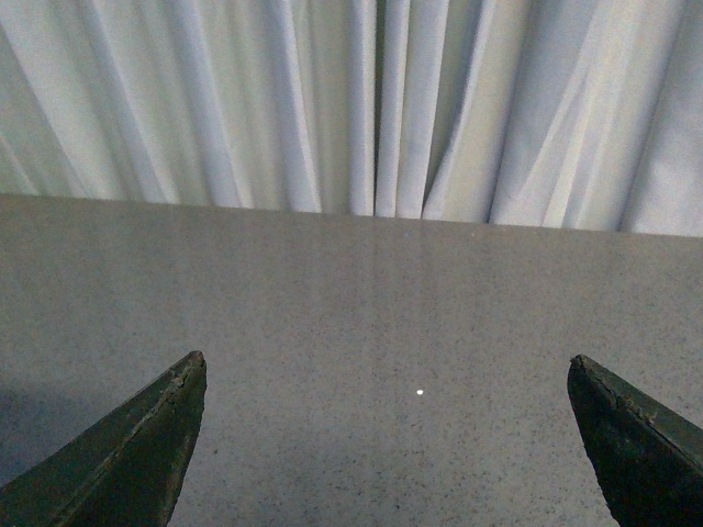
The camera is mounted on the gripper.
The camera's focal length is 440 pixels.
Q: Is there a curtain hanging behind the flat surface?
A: Yes, a curtain hangs along the back of the surface.
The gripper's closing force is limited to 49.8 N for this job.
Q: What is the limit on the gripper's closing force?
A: 49.8 N
Q: Report the point-to-point distance between the white curtain at (374, 99) and the surface at (182, 214).
A: Around 372 mm.
Q: Calculate the distance from the surface at (674, 102) to the surface at (405, 494).
A: It comes to 552 mm.
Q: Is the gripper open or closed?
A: The gripper is open, with its two fingers held wide apart.
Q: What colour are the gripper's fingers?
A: Black
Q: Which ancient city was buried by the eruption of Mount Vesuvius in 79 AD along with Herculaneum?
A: The city of Pompeii was buried by that eruption.
